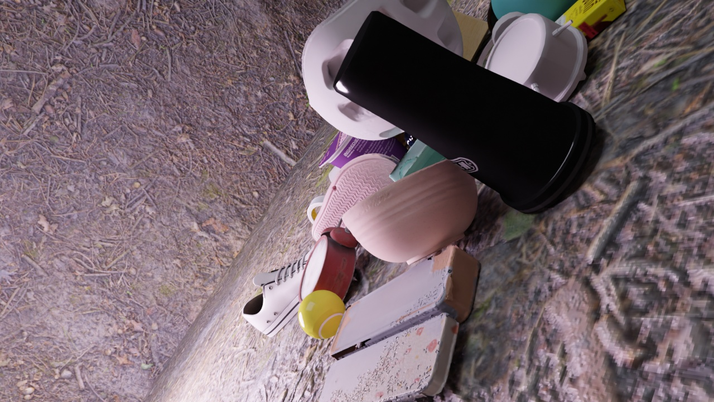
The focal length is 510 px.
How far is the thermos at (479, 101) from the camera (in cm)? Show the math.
Opposite edges: (345, 54), (580, 172)
Real size across the line of sight ≈ 22.9 cm
Size in pixels = √((580 − 345)² + (172 − 54)²) = 263 px
Distance = focal length × real size ÷ size in pixels = 510 × 22.9 ÷ 263 = 44.4 cm
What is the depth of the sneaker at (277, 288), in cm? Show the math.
Opposite edges: (299, 258), (271, 337)
Real size across the line of sight ≈ 15.6 cm
Size in pixels = √((299 − 271)² + (337 − 258)²) = 84 px
Distance = focal length × real size ÷ size in pixels = 510 × 15.6 ÷ 84 = 94.7 cm
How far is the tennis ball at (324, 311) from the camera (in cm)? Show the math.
Opposite edges: (321, 289), (321, 339)
Real size across the line of sight ≈ 6.7 cm
Size in pixels = 339 − 289 = 50 px
Distance = focal length × real size ÷ size in pixels = 510 × 6.7 ÷ 50 = 68.3 cm
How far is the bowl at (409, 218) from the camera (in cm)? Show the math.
Opposite edges: (357, 241), (475, 182)
Real size across the line of sight ≈ 14.0 cm
Size in pixels = √((475 − 357)² + (241 − 182)²) = 132 px
Distance = focal length × real size ÷ size in pixels = 510 × 14.0 ÷ 132 = 54.1 cm
